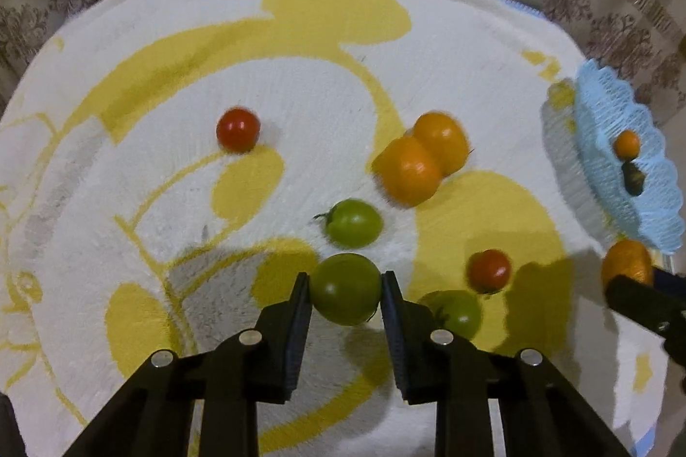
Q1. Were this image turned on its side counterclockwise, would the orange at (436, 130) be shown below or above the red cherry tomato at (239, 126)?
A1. above

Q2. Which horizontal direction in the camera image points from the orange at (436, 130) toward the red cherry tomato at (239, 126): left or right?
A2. left

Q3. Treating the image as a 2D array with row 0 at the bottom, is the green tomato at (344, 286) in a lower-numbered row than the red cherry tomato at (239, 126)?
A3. yes

